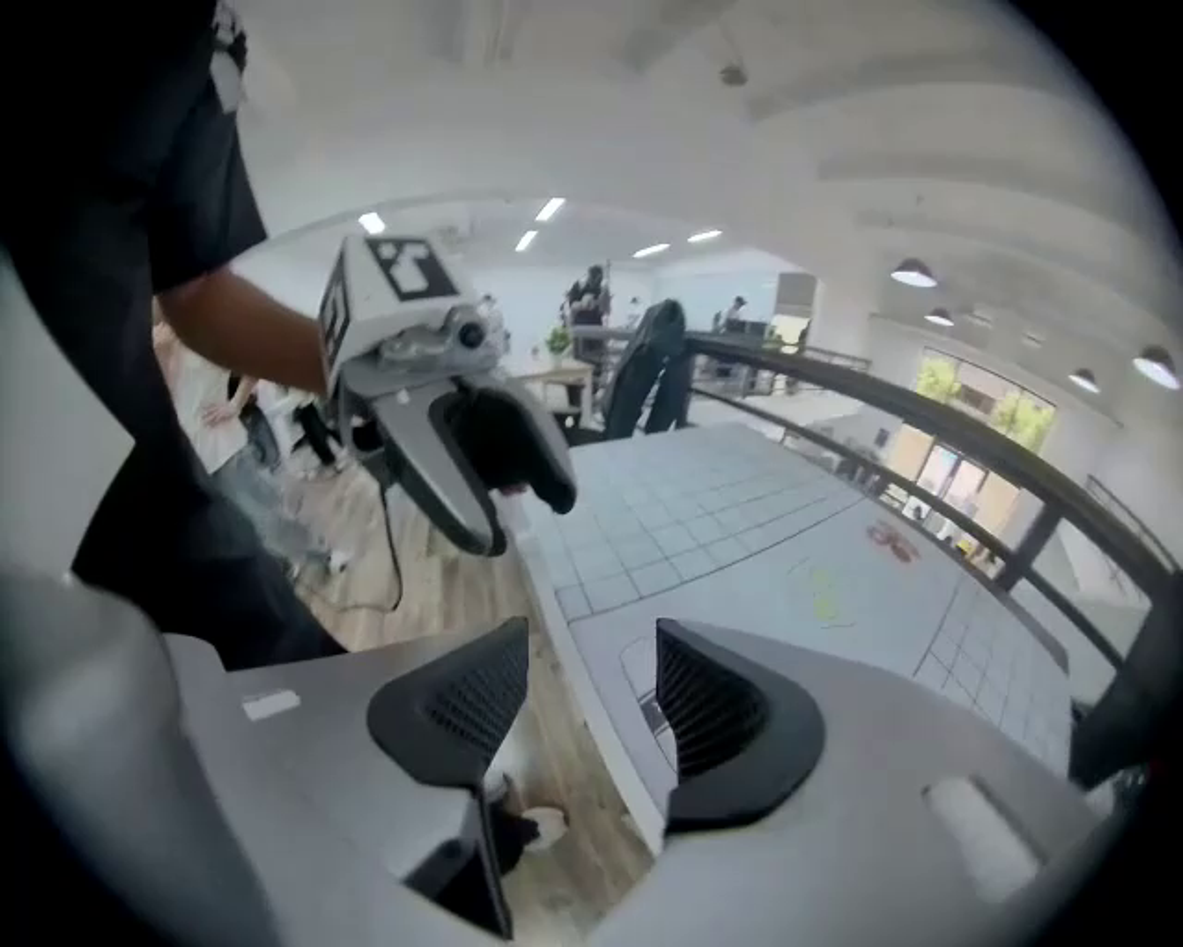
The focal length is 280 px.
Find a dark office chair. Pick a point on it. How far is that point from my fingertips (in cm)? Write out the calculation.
Where the fingertips would meet: pixel (574, 609), depth ≈ 10.7 cm
Dark office chair: pixel (647, 372), depth ≈ 103.1 cm
Forward = object depth − fingertip depth = 103.1 − 10.7 = 92.4 cm
Right of the fingertips ≈ 22.3 cm
Down from the fingertips ≈ -46.2 cm
Distance = √(forward² + right² + down²) = √(92.4² + 22.3² + (-46.2)²) = 105.7 cm
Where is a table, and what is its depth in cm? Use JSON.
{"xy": [777, 502], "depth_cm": 51.2}
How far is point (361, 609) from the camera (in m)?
1.021
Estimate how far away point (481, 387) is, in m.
0.162
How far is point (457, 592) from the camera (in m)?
1.165
